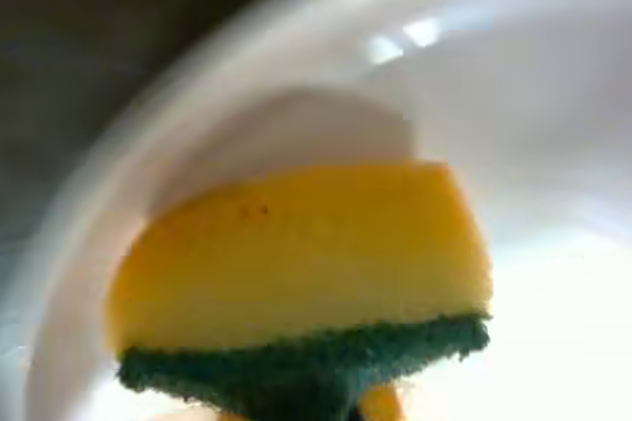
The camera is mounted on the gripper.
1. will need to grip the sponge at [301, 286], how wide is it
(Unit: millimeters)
40 mm
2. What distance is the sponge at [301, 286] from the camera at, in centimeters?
6.9 cm
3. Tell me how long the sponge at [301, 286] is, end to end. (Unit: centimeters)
5.7 cm
